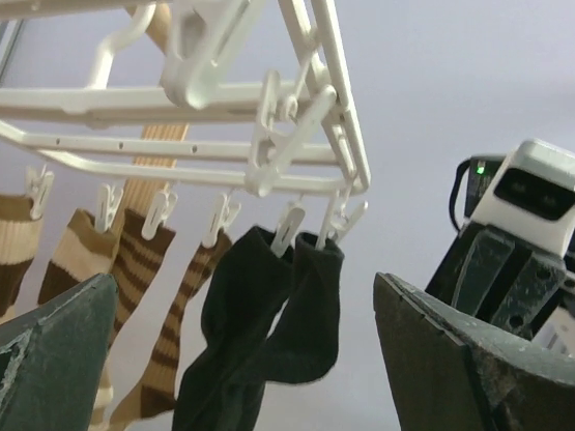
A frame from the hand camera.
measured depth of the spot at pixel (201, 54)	12.0 centimetres
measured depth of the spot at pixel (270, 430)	77.9 centimetres
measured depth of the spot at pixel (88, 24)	59.5 centimetres
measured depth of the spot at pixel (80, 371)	11.0 centimetres
